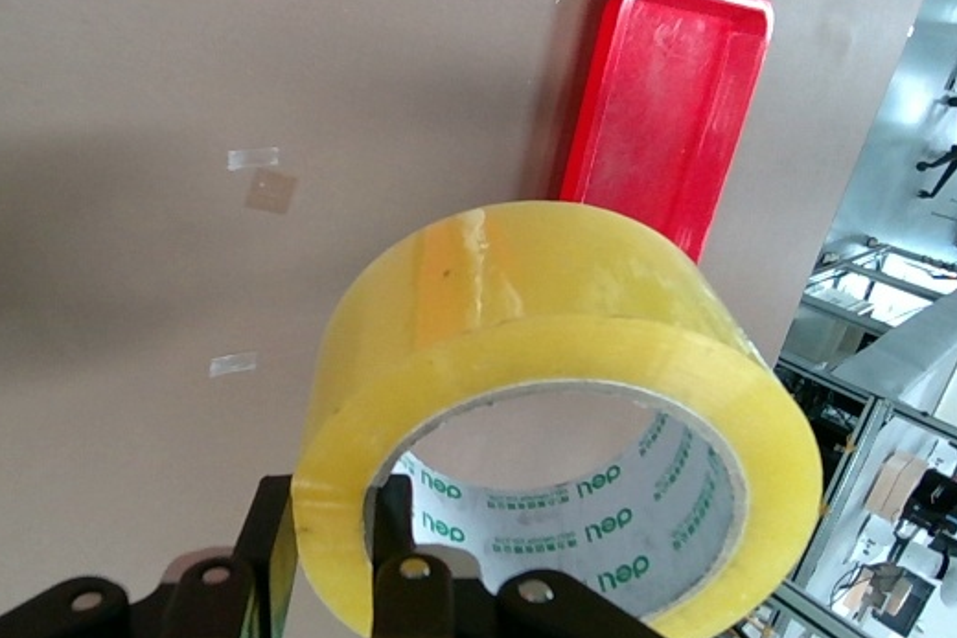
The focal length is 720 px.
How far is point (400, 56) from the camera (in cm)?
44.4
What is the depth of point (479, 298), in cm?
13.5
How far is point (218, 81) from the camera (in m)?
0.372
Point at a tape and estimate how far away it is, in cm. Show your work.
Location: (534, 359)
Endpoints: (309, 412), (811, 432)
Size in the image = √((811 − 309)² + (432 − 412)²) = 502 px
Actual size ≈ 9.8 cm
Distance = focal length × actual size ÷ size in the image = 720 × 9.8 ÷ 502 = 14.1 cm
